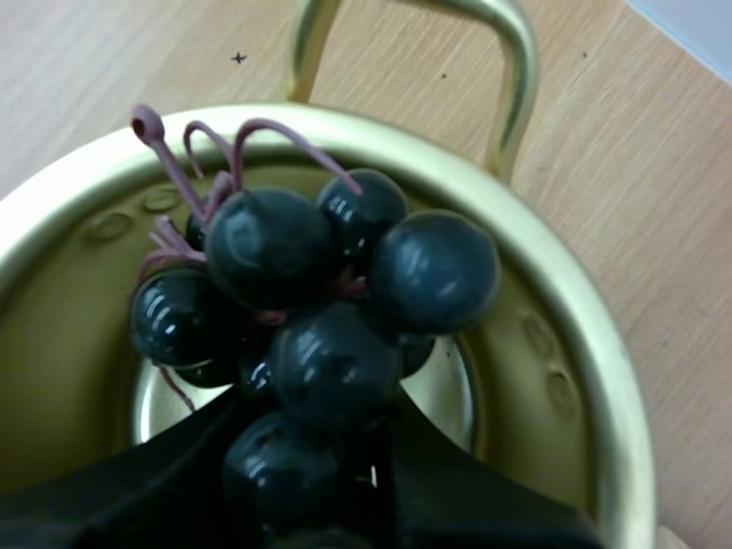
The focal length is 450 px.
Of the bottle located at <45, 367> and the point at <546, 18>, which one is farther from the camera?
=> I don't see any bottle in this image.
